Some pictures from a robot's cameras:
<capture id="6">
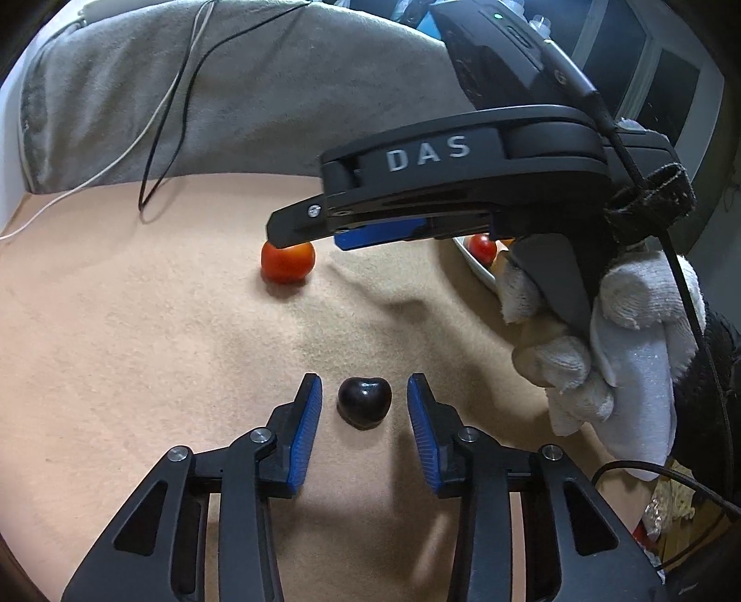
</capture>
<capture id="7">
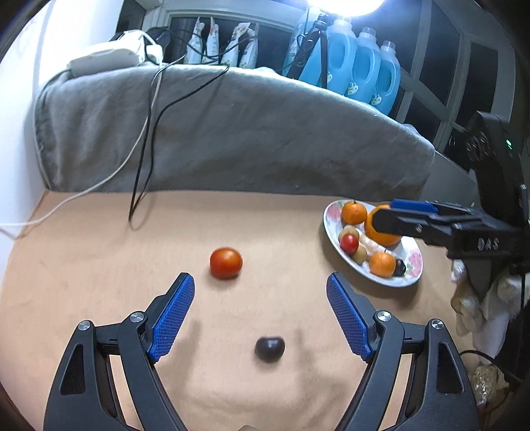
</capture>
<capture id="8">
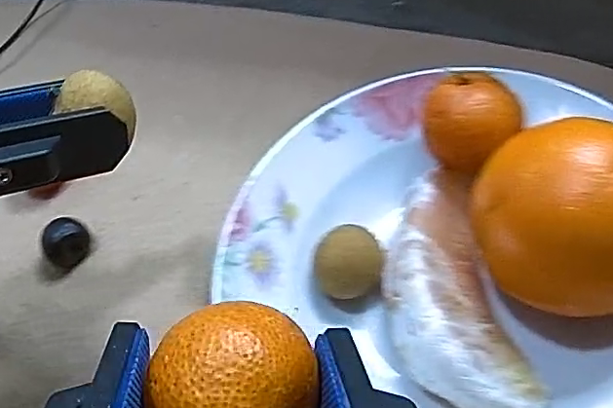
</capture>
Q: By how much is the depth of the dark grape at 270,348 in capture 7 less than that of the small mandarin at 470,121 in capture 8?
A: 0.058 metres
